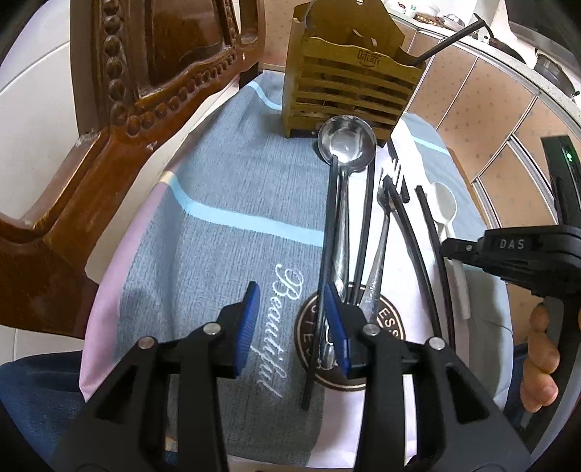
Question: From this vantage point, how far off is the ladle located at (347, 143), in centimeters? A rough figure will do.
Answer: approximately 23 cm

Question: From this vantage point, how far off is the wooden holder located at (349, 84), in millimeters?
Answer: approximately 194 mm

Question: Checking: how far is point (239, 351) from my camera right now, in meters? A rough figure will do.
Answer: approximately 0.07 m

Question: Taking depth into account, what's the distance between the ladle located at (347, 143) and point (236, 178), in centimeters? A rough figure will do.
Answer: approximately 13 cm

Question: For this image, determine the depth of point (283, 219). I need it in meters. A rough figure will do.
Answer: approximately 0.19 m

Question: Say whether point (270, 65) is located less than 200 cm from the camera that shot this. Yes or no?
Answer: yes

